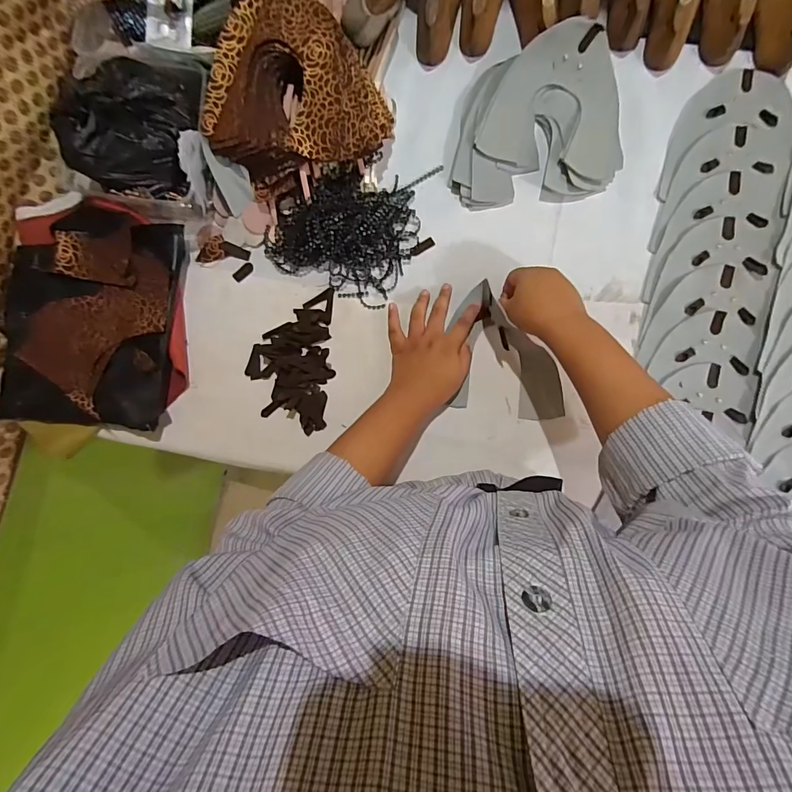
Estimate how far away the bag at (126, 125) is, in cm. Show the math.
Edge pixels: (50, 123), (197, 123)
Physical size ≈ 16.0 cm
Size in the image = 197 − 50 = 147 px
Focal length ≈ 420 px
Distance = focal length × physical size ÷ size in the image = 420 × 16.0 ÷ 147 = 45.7 cm
